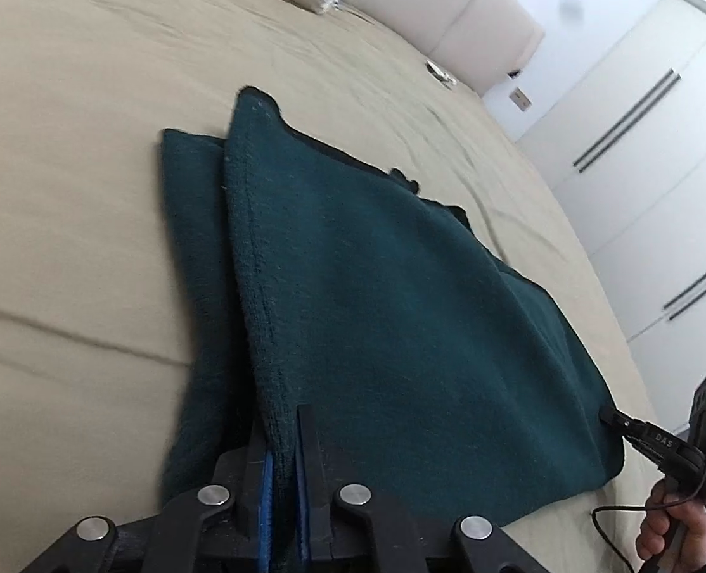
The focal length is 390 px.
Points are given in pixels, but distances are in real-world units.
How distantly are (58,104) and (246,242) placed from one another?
118 mm

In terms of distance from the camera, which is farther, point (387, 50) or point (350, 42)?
point (387, 50)

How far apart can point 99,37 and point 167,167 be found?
5.63 inches

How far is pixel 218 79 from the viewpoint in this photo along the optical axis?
24.1 centimetres

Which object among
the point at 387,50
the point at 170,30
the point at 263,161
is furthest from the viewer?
the point at 387,50

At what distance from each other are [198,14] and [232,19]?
2.32 inches

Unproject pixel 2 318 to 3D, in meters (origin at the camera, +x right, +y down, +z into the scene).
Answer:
(-0.097, 0.007, 0.078)

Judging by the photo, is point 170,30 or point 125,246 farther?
point 170,30

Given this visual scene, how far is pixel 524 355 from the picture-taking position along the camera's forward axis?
0.278 metres

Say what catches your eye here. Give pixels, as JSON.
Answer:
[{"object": "dark green knit garment", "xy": [390, 302]}]

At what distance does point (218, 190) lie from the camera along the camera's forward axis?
17.2 cm

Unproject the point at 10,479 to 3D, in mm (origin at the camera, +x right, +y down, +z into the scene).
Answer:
(-80, 46, 59)

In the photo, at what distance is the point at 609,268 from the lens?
1760 mm

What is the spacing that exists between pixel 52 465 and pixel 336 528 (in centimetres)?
7.2

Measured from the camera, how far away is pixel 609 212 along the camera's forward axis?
179.0 centimetres

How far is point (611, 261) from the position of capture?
69.21 inches

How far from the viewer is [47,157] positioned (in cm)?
11.5

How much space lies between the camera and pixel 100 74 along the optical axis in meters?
0.165
